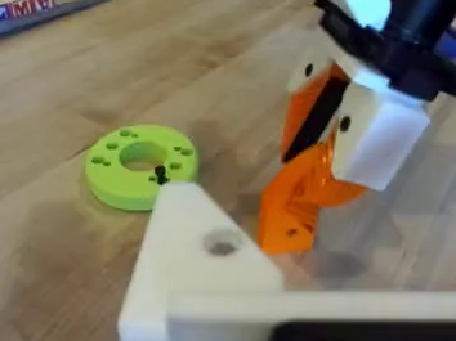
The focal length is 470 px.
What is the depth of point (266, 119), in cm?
47.7
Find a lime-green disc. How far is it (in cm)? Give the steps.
Location: (138, 148)
Opposite edges: (96, 195), (182, 134)
Size in the image = √((182 - 96)² + (195 - 134)²) = 105 px
Real size ≈ 8.8 cm
Depth = focal length · real size / size in the image = 470 · 8.8 / 105 = 39.4 cm
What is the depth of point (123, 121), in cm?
44.7
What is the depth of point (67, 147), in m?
0.410
